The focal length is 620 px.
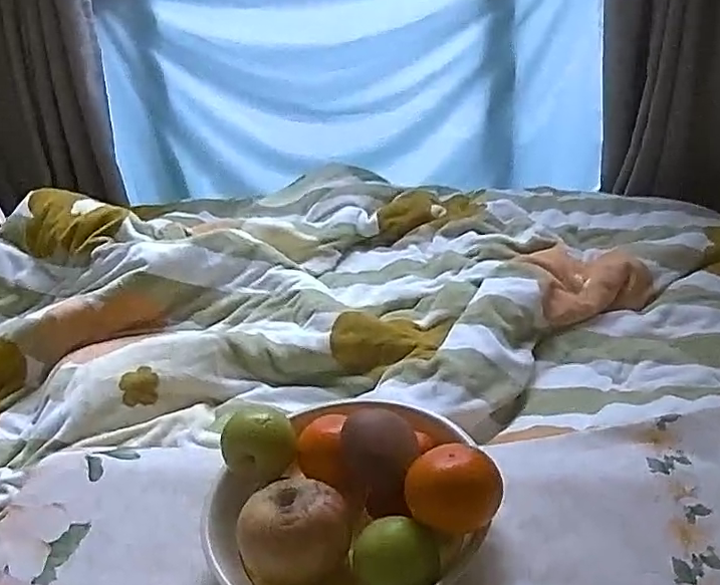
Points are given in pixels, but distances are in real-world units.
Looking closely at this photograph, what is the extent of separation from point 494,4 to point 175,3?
2.689 ft

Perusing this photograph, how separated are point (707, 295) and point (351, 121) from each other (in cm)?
101.5

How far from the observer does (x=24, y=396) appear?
988 mm

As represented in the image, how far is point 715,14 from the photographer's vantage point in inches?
44.98

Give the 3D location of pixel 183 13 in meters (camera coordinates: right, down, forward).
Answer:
(-0.499, -0.768, 1.508)

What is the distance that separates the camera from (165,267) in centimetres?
104.6

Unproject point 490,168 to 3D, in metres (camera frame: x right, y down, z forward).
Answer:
(0.331, -0.338, 1.600)

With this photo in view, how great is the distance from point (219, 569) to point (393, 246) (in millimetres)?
909

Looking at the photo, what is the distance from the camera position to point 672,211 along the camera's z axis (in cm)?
120.2

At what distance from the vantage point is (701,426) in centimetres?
43.2

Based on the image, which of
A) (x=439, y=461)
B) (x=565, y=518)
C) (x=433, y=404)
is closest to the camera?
(x=439, y=461)

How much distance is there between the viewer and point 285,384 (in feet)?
2.872

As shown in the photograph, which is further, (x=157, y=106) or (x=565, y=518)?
(x=157, y=106)

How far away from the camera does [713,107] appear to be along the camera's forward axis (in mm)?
1248

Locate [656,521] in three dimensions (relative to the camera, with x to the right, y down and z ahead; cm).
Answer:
(20.3, 15.3, 36.8)

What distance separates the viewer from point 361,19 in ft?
4.818

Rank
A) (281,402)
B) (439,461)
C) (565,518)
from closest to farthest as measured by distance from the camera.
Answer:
(439,461), (565,518), (281,402)

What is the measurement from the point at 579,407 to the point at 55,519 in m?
0.615

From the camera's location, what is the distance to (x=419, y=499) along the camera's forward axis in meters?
0.345

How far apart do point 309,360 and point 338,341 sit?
5.0 cm

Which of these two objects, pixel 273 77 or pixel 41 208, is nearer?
pixel 41 208

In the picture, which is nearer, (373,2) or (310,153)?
(373,2)

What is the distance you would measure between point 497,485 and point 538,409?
0.435 metres
